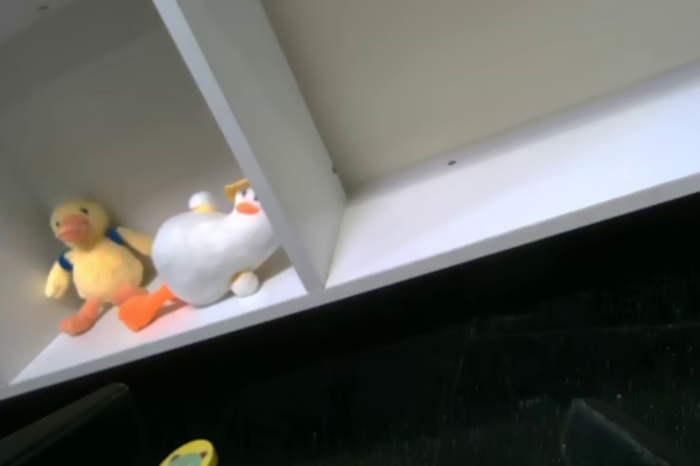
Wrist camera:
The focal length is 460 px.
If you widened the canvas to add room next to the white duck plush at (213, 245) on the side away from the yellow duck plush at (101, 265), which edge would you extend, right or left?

right

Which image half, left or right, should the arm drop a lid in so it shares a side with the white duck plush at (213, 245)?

left

